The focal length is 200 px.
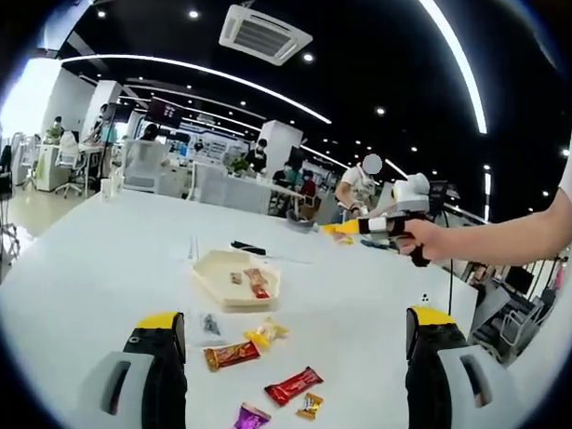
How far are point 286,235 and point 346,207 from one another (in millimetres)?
886

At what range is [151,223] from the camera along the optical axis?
0.558 m

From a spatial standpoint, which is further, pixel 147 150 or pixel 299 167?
pixel 299 167

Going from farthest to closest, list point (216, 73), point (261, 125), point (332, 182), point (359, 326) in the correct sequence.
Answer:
point (261, 125) > point (332, 182) > point (216, 73) > point (359, 326)

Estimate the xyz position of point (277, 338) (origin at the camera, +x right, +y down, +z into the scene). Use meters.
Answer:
(-0.017, 0.224, 0.307)

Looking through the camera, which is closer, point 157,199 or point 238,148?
point 157,199

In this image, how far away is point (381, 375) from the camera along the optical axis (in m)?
0.243

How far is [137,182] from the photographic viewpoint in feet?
5.248

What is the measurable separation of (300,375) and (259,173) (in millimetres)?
4132

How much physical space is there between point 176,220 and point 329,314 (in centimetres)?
61.8

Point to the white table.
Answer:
(93,261)

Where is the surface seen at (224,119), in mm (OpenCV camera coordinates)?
(-2120, -3265, 5994)

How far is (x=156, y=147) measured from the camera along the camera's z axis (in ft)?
5.830

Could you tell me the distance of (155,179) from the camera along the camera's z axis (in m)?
1.761

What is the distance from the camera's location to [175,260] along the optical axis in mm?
432

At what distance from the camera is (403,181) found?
0.324 meters

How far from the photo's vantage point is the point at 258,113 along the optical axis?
5342 mm

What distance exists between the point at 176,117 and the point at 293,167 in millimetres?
2664
